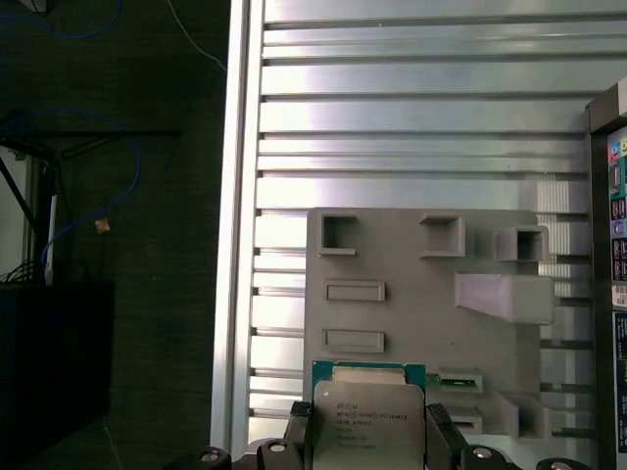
Measured from the camera, the chip @ (369, 422) is 14 centimeters away.
The segment joining the chip @ (369, 422) and the gray tray @ (411, 294) has a length of 24 centimeters.
The camera is separated from the gray tray @ (411, 294) by 37 centimeters.
The distance between the lens and the surface at (391, 306) is 37 centimeters.
Of the surface at (247, 284) and the surface at (124, 257), the one nearer the lens is the surface at (247, 284).
The 3D distance between the surface at (391, 306) and the surface at (124, 257) comes to 115 centimeters.
